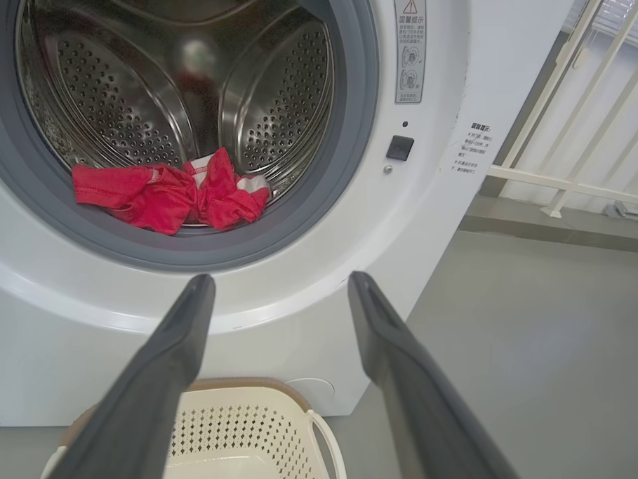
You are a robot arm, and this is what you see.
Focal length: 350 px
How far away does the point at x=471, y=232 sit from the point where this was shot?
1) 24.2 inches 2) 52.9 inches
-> 2
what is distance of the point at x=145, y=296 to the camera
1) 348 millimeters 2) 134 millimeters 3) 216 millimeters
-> 1
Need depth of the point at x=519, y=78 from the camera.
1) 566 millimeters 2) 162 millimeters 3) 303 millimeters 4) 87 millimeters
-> 3
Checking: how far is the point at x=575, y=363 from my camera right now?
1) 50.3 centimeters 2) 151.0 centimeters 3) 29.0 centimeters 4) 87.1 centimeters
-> 4
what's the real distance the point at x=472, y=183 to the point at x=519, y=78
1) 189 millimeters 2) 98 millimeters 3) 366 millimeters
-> 2
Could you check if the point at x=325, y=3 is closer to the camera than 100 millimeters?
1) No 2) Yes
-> 1
